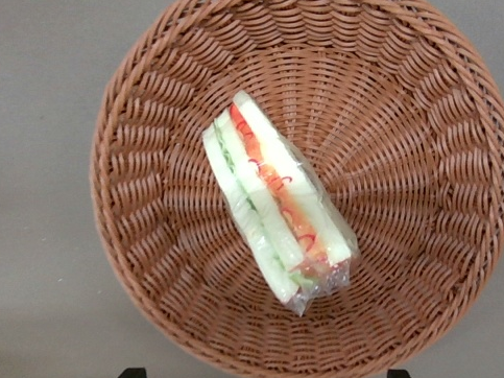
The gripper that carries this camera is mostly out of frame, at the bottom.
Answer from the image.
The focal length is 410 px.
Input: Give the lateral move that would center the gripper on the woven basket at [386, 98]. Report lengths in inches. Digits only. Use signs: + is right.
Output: 3.0
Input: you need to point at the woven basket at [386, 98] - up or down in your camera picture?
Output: up
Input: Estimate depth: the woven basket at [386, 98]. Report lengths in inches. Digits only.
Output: 11.7
